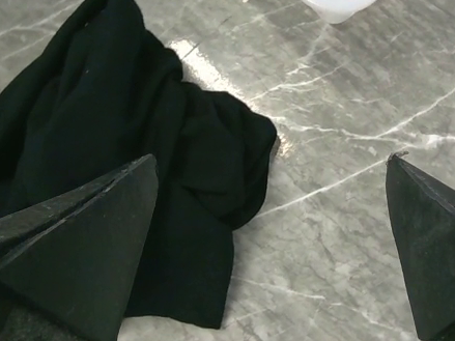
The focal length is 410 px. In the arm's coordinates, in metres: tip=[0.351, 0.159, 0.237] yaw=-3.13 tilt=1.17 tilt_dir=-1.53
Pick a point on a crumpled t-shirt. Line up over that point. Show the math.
Crumpled t-shirt: pixel (100, 129)
Where the gripper would land: (299, 210)
Error right in the picture: about -0.131 m
Error up in the picture: about 0.048 m
Picture right, in the arm's axes = (cos(yaw), sin(yaw)) = (cos(-3.13), sin(-3.13)) = (-1.000, -0.012)
Picture up, in the arm's axes = (-sin(yaw), cos(yaw)) = (0.012, -1.000)
Move = error right * picture right + error up * picture up = -0.131 * (-1.000, -0.012) + 0.048 * (0.012, -1.000) = (0.132, -0.046) m
Target = tip + move = (0.351, 0.159) + (0.132, -0.046) = (0.483, 0.113) m
Distance to move = sqrt(0.132^2 + (-0.046)^2) = 0.140 m
Lined up already (within 0.02 m)? 0.140 >= 0.02, so no
